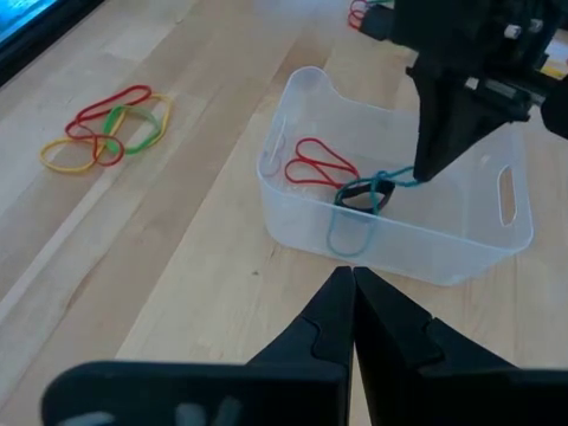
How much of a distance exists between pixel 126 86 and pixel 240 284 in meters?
0.252

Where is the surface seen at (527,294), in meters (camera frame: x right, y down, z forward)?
(0.207, 0.069, 0.312)

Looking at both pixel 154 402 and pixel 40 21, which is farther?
pixel 40 21

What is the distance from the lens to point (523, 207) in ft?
0.873

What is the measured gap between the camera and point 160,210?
329 millimetres

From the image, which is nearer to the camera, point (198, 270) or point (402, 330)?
point (402, 330)

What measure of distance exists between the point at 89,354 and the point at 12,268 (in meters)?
0.093

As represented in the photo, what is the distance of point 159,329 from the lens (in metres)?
0.275

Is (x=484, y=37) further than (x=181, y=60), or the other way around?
(x=181, y=60)

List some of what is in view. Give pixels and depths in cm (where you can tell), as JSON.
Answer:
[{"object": "teal band", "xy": [350, 231]}, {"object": "bin", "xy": [397, 225], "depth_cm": 24.7}, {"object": "red band", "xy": [318, 165]}, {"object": "dark band", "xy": [363, 197]}]

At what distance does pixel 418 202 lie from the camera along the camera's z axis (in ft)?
1.154

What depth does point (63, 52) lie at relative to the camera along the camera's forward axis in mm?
427

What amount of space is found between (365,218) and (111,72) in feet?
1.070

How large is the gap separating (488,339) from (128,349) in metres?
0.267

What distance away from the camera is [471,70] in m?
0.212

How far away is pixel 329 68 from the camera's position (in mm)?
452

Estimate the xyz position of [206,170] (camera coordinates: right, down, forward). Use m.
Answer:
(-0.070, -0.038, 0.355)

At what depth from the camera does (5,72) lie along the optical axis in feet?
1.296
